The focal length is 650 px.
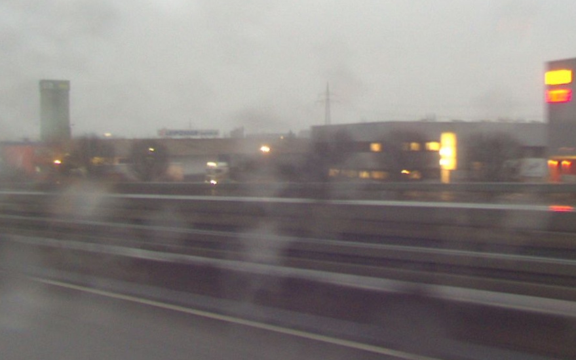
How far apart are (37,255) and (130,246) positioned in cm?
255

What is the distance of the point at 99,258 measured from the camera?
10.6 meters

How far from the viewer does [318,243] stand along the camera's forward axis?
7.11 meters

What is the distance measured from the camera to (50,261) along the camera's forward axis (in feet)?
35.2

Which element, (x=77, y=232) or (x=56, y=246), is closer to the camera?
(x=77, y=232)

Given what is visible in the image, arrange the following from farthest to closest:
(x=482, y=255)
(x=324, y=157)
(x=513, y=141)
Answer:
1. (x=324, y=157)
2. (x=513, y=141)
3. (x=482, y=255)

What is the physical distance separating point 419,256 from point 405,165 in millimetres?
49479

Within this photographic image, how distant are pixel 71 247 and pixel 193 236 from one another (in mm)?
3784

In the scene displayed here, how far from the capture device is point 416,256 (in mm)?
6327

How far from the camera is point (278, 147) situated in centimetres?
4227

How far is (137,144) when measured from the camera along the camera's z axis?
76968 mm

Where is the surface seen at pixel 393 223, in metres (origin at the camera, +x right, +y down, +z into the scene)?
(1.11, 0.44, 6.83)

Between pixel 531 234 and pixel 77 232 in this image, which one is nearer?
pixel 531 234

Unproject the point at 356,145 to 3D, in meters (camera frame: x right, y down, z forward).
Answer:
(6.43, -3.10, 60.74)

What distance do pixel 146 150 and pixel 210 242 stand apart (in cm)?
7060

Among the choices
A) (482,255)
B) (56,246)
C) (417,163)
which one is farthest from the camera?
(417,163)

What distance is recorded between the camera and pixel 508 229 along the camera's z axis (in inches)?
235

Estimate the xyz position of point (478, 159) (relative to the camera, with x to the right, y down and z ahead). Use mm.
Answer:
(14803, -1595, 50324)

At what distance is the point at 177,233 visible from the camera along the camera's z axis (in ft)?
28.7

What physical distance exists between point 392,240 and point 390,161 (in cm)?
4905

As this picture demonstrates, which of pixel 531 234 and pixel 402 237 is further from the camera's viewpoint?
pixel 402 237

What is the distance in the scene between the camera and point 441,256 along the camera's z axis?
617 cm

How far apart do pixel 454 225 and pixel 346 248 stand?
119cm
